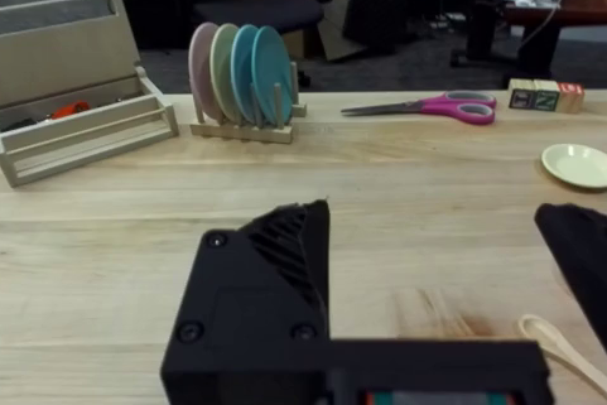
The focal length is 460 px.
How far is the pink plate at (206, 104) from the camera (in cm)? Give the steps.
Physical size ≈ 10.2 cm
Opposite edges: (201, 24), (207, 115)
Apparent size = √((207 - 201)² + (115 - 24)²) = 91 px
Distance = focal length × physical size / apparent size = 460 × 10.2 / 91 = 51.6 cm
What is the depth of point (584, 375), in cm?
31.3
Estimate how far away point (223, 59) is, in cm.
50.9
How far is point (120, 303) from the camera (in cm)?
36.3
